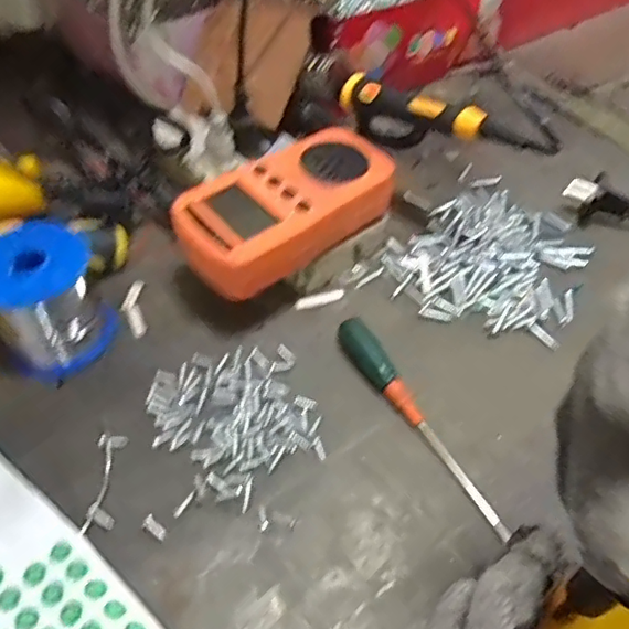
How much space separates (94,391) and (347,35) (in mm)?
317

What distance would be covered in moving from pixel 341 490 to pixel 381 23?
351 millimetres

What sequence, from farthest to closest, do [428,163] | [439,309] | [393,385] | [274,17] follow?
[428,163]
[274,17]
[439,309]
[393,385]

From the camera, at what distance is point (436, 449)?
32.8 cm

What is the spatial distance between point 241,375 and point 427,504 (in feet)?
0.40

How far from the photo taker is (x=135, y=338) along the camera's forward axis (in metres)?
0.37

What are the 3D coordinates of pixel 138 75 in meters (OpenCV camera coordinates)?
(-0.125, -0.169, 0.441)

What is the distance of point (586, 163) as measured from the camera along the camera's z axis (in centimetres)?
48.8

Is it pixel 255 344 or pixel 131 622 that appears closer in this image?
pixel 131 622

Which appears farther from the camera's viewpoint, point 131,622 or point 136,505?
point 136,505

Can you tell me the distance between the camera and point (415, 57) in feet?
1.70

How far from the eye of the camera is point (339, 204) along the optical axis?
35.4cm

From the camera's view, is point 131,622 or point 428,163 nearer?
point 131,622

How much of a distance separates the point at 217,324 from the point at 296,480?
11.0cm

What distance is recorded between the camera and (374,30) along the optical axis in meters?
0.48

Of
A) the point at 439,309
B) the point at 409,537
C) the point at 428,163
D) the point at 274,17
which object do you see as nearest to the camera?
the point at 409,537

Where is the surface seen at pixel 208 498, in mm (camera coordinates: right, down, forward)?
(-53, 91, 308)

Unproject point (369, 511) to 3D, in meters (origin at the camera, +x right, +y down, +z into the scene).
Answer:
(0.027, 0.098, 0.309)

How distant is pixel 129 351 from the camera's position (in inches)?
14.32

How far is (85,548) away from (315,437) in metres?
0.12

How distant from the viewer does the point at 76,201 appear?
1.324ft

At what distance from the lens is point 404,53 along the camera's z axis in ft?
1.66

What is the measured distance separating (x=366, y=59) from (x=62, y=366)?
0.33 metres
